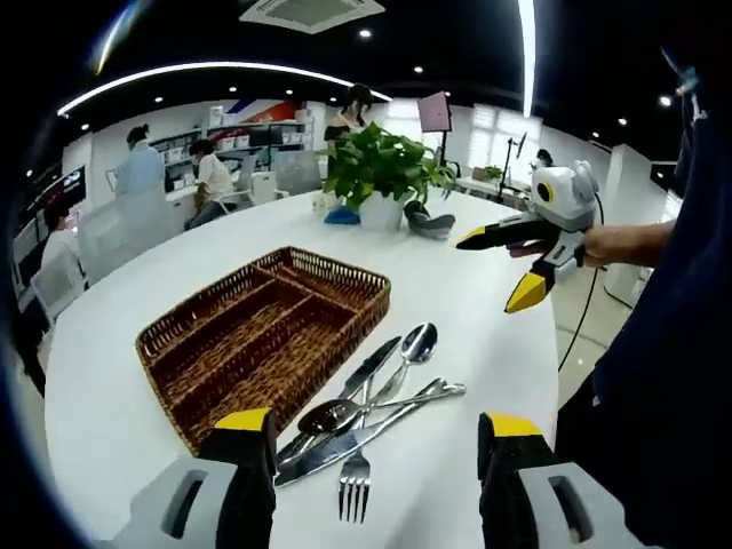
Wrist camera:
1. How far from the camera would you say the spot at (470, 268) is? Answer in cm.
55.6
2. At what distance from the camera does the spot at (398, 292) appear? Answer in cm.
44.5
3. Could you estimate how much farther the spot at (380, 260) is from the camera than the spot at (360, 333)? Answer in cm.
22.7
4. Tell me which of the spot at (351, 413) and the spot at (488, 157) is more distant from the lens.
spot at (488, 157)
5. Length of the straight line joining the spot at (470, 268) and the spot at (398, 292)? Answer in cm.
22.5
